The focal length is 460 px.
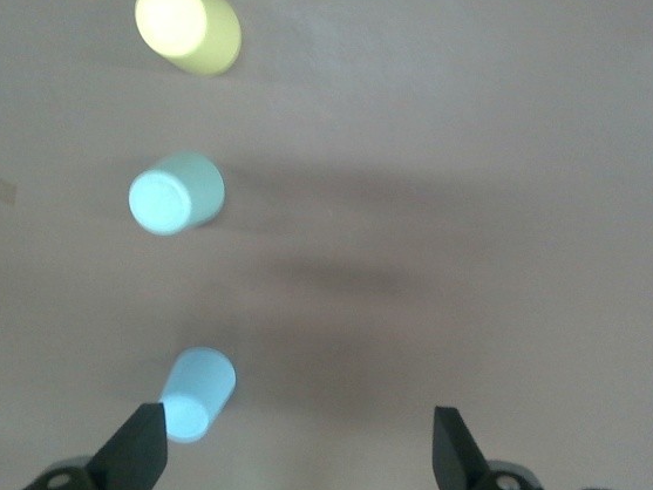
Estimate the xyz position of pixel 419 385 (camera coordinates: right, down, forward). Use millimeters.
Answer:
(111, 168, 538)

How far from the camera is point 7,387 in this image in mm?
561

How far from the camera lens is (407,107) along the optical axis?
448 millimetres

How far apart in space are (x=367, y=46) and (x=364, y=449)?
46.9 cm

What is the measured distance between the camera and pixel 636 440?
550 millimetres

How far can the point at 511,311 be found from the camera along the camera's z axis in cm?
50.6

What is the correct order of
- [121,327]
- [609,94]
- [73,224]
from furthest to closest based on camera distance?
[121,327] > [73,224] > [609,94]

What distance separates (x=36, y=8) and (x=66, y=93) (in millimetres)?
77

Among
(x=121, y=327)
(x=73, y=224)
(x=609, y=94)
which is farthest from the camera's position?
(x=121, y=327)

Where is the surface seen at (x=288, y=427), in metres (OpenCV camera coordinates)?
(-0.047, 0.228, 0.563)

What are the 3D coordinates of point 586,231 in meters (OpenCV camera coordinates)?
(0.278, -0.014, 0.477)

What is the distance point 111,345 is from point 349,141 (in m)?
0.366

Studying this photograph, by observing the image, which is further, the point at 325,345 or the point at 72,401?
the point at 72,401

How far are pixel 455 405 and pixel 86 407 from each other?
18.03 inches

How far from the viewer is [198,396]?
47.6 centimetres

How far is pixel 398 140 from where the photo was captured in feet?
1.502

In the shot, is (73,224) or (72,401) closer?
(73,224)

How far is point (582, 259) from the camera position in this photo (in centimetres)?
48.6

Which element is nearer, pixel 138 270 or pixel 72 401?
pixel 138 270

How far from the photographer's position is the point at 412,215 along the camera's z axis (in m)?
0.479

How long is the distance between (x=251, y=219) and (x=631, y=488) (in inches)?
23.29

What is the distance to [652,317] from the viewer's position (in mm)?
502

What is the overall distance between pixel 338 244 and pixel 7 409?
0.470 metres
